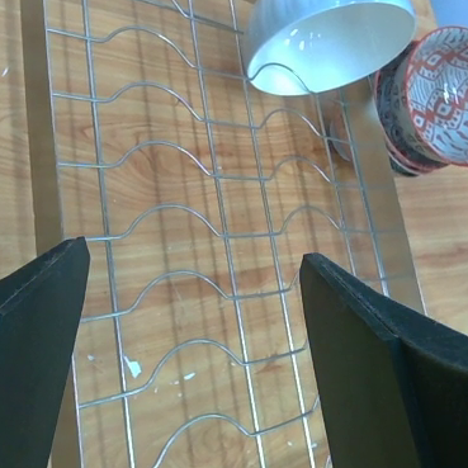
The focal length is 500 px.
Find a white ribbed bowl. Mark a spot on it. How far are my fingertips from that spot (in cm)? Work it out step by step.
Where the fingertips would meet: pixel (193, 257), depth ~ 14.9 cm
White ribbed bowl: pixel (349, 23), depth ~ 34.6 cm
Ahead = object depth - fingertip depth = 34.6 - 14.9 = 19.7 cm
Right of the fingertips ~ 10.9 cm
Down from the fingertips ~ -13.9 cm
Distance = sqrt(ahead**2 + right**2 + down**2) = sqrt(19.7**2 + 10.9**2 + (-13.9)**2) = 26.5 cm
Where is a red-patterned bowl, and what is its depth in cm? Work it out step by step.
Position in the image: (448, 76)
Edges: (449, 162), (457, 26)
Span in the image = sqrt((457 - 449)**2 + (162 - 26)**2) = 136 px
Real span ~ 11.3 cm
Distance = focal length * real span / span in the image = 500 * 11.3 / 136 = 41.5 cm
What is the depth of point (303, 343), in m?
0.387
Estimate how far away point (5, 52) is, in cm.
29.7
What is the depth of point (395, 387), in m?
0.077
